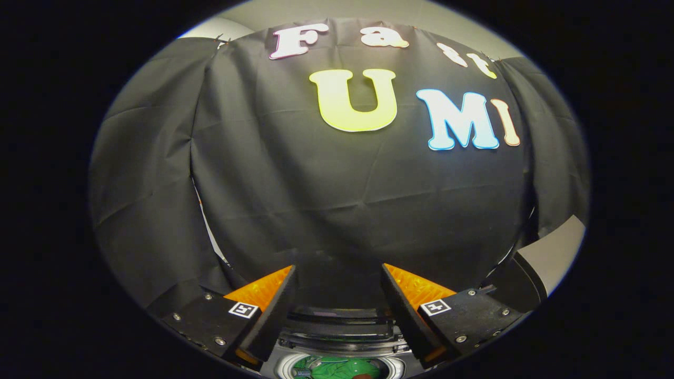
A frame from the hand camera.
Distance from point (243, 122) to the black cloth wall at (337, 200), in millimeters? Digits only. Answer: 453
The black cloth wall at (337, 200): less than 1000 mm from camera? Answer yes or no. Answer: yes
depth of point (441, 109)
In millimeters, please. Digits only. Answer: 517
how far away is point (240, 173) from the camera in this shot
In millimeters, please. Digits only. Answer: 494
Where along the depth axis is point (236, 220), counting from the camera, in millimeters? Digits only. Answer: 511
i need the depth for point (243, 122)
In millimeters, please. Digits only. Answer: 461
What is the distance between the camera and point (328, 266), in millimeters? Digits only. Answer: 623
